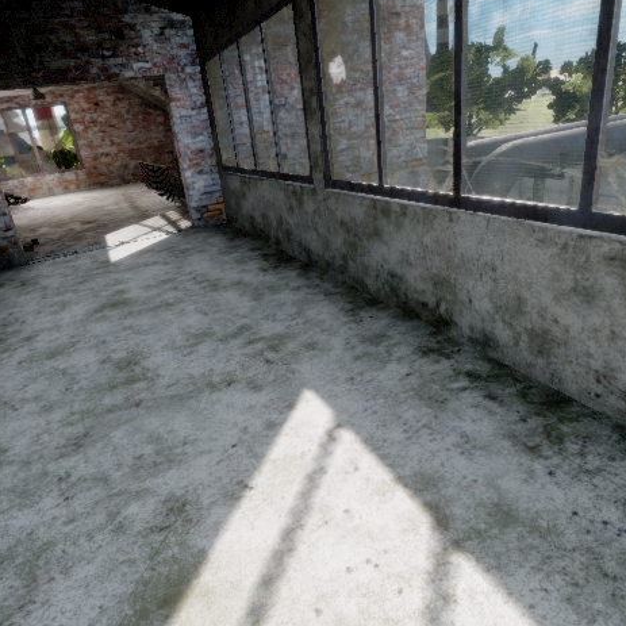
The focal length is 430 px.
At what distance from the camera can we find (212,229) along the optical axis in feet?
21.2

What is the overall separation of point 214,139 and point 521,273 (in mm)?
5306

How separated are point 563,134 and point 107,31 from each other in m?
6.81

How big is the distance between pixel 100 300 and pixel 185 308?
1.05 m

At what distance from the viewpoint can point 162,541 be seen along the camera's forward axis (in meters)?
1.65

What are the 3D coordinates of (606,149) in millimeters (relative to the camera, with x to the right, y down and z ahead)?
(4777, -2706, 7148)

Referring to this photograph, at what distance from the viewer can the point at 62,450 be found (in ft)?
7.08

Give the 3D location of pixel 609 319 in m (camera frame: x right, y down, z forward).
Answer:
(1.23, 0.02, 1.88)

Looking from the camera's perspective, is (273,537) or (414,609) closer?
(414,609)

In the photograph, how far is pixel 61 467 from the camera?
205 centimetres

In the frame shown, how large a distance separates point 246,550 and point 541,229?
1.82 meters

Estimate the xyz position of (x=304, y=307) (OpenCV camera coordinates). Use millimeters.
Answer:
(-72, -58, 3444)

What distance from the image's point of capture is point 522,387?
7.46ft

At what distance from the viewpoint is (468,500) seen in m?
1.70

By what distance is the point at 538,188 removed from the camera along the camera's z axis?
273 inches

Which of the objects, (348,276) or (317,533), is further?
(348,276)

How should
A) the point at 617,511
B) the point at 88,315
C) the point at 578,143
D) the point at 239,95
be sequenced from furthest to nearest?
the point at 578,143
the point at 239,95
the point at 88,315
the point at 617,511

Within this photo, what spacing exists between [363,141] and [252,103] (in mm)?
2121

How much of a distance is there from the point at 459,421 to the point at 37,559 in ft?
5.93

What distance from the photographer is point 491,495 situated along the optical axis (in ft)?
5.61

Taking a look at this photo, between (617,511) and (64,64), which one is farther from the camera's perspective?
(64,64)

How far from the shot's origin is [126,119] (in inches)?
564

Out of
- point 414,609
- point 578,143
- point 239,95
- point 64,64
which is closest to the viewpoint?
point 414,609
